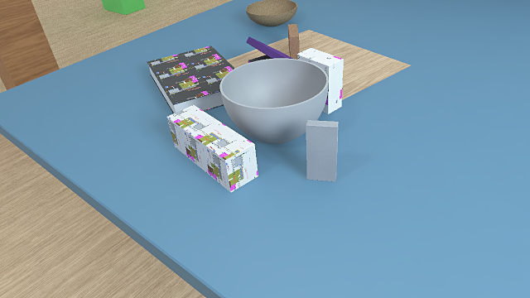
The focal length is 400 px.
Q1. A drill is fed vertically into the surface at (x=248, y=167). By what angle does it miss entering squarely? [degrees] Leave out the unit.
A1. 90

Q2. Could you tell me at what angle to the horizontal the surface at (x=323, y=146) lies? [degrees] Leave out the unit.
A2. 90

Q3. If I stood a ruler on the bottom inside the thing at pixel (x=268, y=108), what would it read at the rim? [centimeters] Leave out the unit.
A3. 7

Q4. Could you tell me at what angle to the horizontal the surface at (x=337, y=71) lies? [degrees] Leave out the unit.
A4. 90

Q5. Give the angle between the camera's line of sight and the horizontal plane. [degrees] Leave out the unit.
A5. 36

